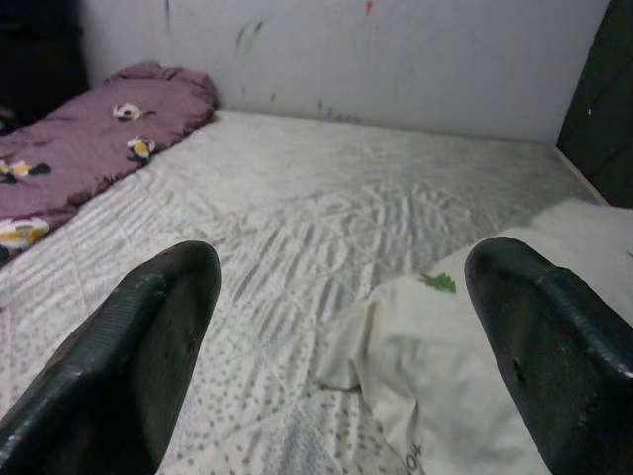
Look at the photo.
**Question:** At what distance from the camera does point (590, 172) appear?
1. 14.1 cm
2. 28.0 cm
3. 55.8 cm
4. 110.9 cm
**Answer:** 4

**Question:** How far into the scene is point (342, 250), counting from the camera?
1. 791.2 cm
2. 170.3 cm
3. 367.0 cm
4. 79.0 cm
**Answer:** 4

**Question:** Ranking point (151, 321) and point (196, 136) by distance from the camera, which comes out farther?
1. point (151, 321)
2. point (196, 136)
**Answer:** 2

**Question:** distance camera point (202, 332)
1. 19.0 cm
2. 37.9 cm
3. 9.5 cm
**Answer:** 3

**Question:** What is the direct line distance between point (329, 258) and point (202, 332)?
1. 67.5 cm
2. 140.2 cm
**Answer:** 1

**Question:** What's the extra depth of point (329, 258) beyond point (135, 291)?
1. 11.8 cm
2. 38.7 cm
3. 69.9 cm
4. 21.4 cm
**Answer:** 3

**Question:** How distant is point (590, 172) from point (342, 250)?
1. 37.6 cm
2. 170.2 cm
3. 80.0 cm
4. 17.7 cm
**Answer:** 3

